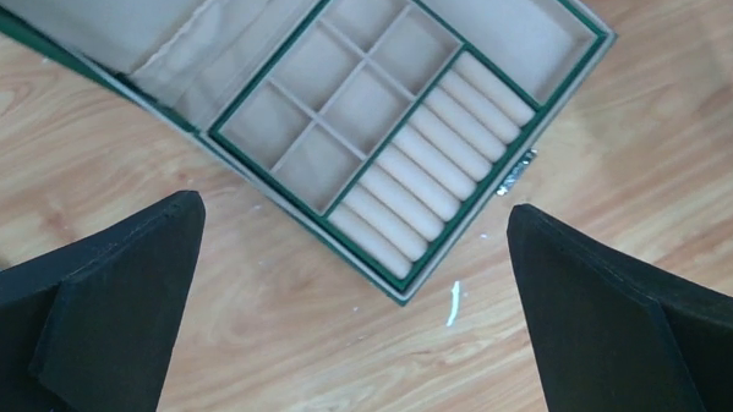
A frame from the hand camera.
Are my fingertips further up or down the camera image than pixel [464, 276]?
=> up
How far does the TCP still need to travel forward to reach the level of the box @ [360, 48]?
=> 191mm
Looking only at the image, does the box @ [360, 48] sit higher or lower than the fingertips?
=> higher
